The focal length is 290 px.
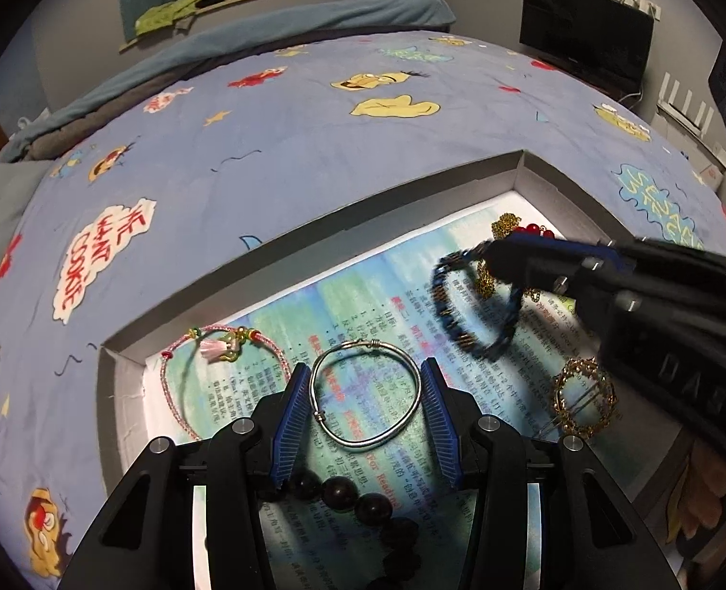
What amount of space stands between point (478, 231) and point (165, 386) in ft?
0.667

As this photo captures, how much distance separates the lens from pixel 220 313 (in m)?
0.145

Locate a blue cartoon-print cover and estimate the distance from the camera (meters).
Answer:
(271, 147), 0.256 meters

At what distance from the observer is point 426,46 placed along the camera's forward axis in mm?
532

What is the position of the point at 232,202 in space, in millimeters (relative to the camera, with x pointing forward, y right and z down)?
(212, -105, -75)

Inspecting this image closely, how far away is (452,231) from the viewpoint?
0.550 ft

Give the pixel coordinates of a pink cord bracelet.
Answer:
(177, 386)

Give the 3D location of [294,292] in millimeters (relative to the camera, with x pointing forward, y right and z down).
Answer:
(156, -37, -1)

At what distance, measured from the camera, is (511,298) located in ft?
0.441

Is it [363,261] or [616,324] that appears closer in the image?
[616,324]

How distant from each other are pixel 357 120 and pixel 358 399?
272 mm

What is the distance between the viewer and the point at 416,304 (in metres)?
0.145

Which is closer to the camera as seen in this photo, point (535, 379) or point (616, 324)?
point (616, 324)

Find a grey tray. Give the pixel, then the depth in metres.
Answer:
(320,241), 0.147 metres

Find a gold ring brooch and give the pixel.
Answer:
(583, 400)

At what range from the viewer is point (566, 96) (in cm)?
34.6

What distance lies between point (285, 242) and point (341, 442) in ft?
0.313

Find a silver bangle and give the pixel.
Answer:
[367,442]

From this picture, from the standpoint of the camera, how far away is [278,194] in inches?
8.25

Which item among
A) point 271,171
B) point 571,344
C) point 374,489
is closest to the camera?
point 374,489

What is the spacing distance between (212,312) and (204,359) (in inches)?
1.03

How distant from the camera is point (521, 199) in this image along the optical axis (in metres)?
0.177

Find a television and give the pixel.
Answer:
(585, 33)
